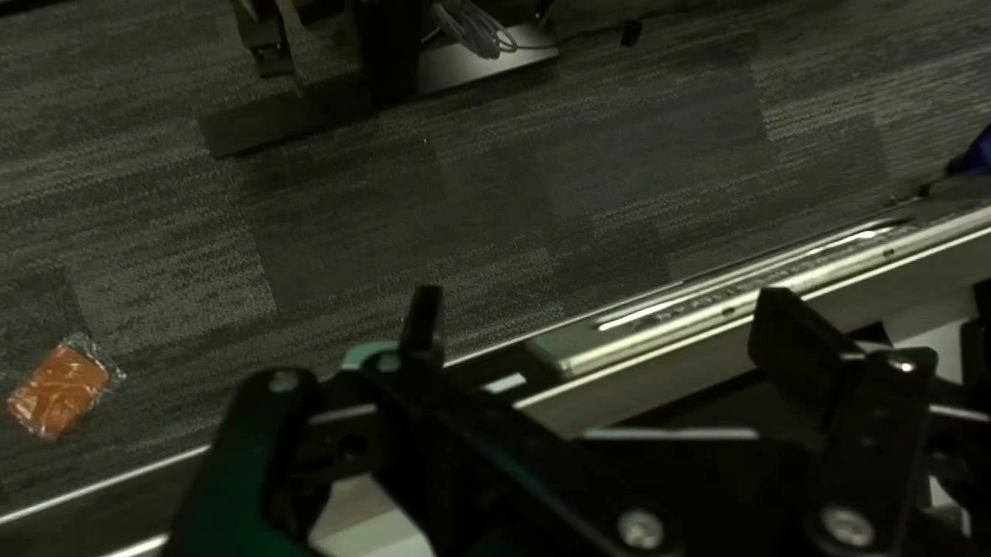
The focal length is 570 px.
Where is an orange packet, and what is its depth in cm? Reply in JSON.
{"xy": [60, 391], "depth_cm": 106.2}
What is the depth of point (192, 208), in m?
1.09
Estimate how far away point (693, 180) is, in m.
1.23
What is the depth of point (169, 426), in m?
1.09
